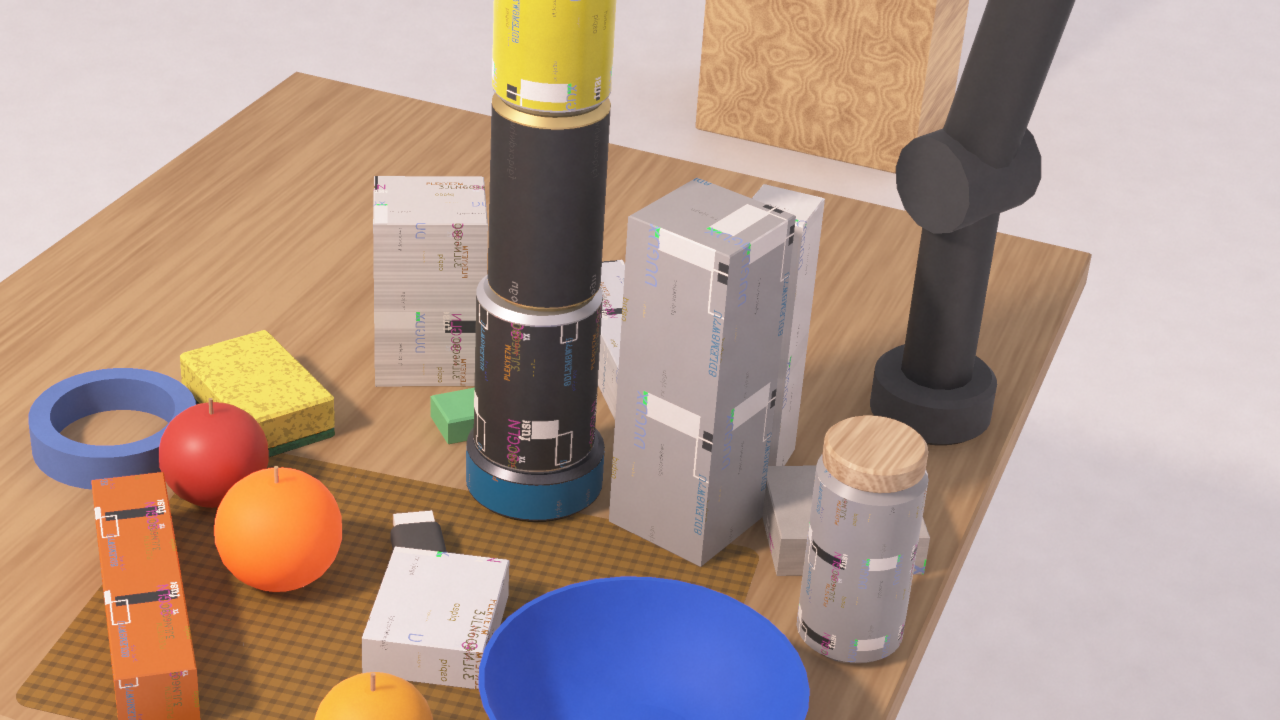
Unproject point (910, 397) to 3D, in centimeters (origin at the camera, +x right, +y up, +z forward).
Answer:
(17.6, -2.4, 132.2)

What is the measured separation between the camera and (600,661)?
1.107 m

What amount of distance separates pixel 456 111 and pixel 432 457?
1.687 ft

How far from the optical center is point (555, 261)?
114.6 cm

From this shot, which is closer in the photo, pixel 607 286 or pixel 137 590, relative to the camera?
pixel 137 590

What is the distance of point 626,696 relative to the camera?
43.36 inches

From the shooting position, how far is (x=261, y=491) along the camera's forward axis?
1139 mm

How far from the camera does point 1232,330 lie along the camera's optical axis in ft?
8.908

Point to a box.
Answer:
(698,367)

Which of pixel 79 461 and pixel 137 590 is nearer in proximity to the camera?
pixel 137 590

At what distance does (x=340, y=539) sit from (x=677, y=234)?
26.1 cm

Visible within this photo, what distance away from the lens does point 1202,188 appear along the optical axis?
10.089 feet

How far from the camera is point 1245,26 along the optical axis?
364.5cm

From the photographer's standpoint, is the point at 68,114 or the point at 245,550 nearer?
the point at 245,550

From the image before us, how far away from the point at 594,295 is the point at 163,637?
30.9 centimetres

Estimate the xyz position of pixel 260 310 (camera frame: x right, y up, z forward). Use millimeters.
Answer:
(-267, 35, 1431)

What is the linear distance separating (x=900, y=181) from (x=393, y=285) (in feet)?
1.086

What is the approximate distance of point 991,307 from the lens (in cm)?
149.6
